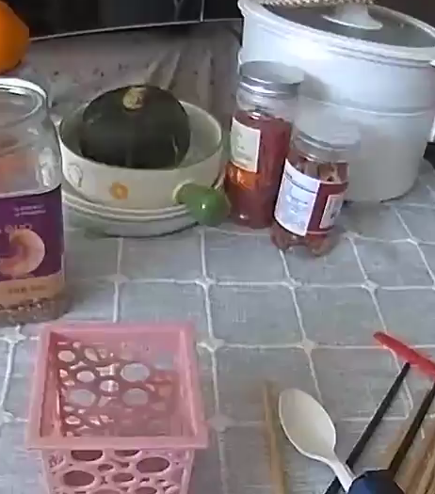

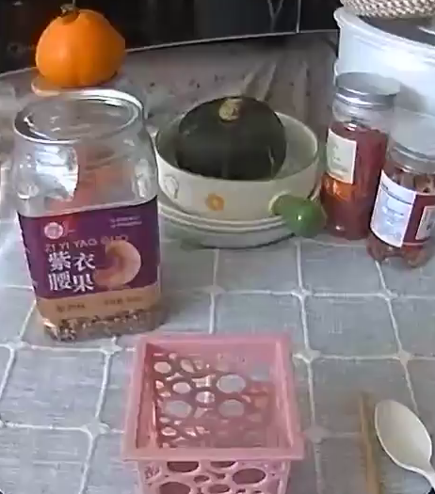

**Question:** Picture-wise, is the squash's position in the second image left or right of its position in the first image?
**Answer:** Right

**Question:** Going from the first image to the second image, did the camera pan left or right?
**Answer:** Left

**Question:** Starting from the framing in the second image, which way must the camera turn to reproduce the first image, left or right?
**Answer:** Right

